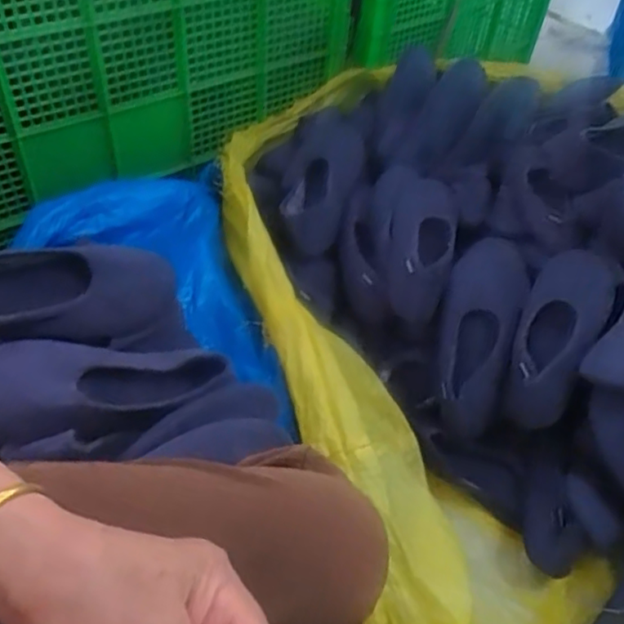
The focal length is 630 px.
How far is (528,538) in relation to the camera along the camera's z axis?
82.0 centimetres

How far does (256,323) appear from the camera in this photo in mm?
836

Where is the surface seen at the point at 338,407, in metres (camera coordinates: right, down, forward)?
(0.031, 0.112, 0.744)

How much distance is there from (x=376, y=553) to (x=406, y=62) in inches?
45.50

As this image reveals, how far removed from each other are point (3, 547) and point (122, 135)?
861mm

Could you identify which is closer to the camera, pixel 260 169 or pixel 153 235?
pixel 153 235

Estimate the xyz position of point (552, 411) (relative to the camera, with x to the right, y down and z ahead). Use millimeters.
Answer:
(321, 131, 847)

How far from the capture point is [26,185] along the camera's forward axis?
0.978 metres

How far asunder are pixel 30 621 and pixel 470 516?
71.8cm

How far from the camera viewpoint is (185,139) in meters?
1.104

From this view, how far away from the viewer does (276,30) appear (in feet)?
3.564

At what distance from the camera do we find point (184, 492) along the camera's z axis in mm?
385

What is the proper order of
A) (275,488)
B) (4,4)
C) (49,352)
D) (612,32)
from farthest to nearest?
(612,32) → (4,4) → (49,352) → (275,488)

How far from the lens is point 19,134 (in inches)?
35.68

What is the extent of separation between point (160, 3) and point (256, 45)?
21.0 cm

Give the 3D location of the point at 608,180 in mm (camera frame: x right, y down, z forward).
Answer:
(449, -201, 941)

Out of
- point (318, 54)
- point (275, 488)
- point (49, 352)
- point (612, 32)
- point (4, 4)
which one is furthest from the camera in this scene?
point (612, 32)

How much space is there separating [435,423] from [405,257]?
0.237m

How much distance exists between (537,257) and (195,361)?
1.940 ft

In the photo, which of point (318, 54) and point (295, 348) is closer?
point (295, 348)

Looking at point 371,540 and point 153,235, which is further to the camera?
point 153,235

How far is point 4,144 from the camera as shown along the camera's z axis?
90.8cm

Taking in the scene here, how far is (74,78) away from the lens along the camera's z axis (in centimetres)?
90.2
